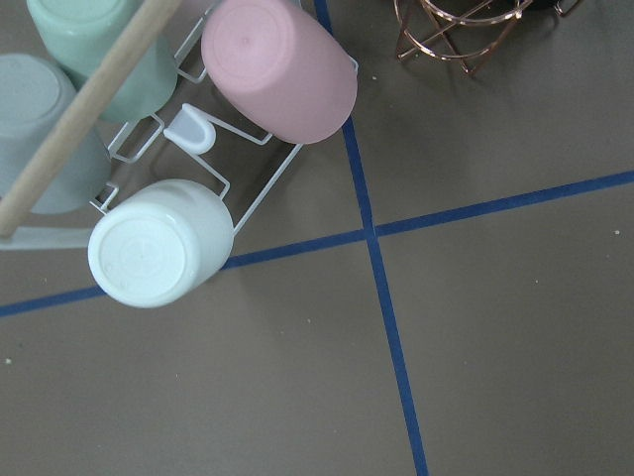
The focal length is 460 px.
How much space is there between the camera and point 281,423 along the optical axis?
40.4 cm

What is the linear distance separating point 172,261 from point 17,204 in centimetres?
8.1

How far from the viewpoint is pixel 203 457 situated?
41.0 cm

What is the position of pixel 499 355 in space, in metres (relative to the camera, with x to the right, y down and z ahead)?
(0.154, 0.097, 0.389)

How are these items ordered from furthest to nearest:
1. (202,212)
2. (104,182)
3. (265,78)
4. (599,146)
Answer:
1. (599,146)
2. (104,182)
3. (202,212)
4. (265,78)

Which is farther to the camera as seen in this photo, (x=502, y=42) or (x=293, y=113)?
(x=502, y=42)

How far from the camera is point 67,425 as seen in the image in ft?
1.37

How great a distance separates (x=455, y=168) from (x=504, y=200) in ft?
0.16

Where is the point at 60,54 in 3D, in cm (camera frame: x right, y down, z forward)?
(-14.6, -10.7, 26.2)

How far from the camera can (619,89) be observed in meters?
0.38

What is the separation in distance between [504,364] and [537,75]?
0.24 m

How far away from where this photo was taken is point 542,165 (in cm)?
38.2

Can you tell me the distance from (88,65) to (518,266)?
1.134 ft

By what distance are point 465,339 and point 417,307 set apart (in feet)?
0.16

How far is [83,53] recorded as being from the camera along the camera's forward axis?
258 mm

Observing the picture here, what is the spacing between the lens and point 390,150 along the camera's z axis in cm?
39.0

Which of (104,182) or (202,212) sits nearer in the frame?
(202,212)

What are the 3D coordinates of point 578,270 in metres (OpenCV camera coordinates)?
(0.216, 0.024, 0.382)

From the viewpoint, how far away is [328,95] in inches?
11.12

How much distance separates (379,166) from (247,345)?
0.634 feet

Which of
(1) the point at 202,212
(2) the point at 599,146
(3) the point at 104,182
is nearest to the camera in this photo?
(1) the point at 202,212

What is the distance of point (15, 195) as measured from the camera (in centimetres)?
23.0

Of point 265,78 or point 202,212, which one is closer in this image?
point 265,78
